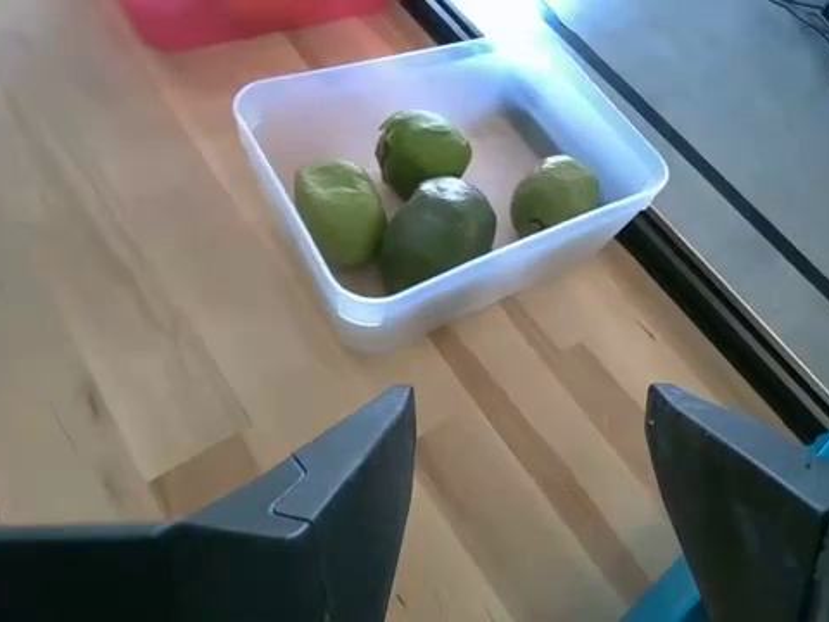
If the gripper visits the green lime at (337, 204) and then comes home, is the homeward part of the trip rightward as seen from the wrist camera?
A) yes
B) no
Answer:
A
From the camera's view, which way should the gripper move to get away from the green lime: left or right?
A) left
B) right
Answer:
B
